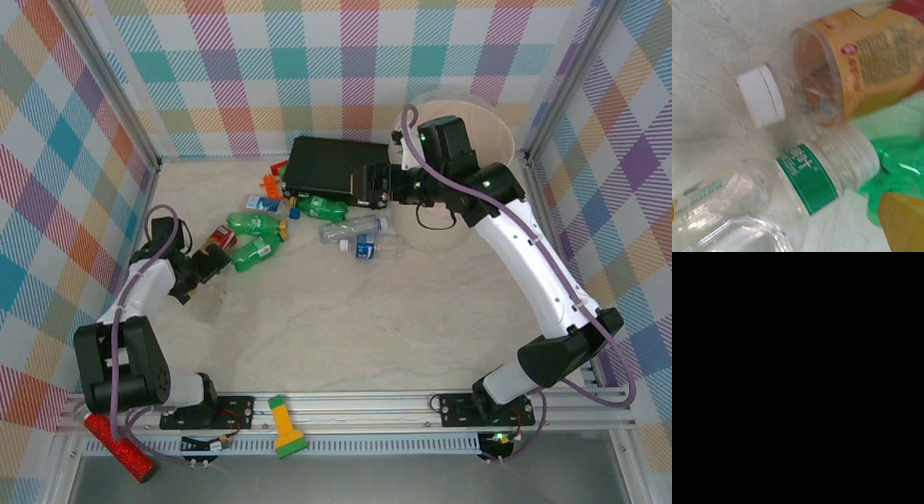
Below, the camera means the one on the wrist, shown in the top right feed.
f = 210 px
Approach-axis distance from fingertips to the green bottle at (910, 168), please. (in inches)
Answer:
That'd be 1.1 in.
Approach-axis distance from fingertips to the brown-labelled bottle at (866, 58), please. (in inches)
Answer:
That'd be 1.0 in.
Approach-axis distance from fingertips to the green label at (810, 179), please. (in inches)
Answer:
That'd be 0.6 in.
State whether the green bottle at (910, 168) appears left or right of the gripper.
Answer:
Should be right.
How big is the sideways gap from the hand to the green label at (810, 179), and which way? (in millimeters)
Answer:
Best guess: 19 mm to the right.
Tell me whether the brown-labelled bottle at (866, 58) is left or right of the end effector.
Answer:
Easy: right.
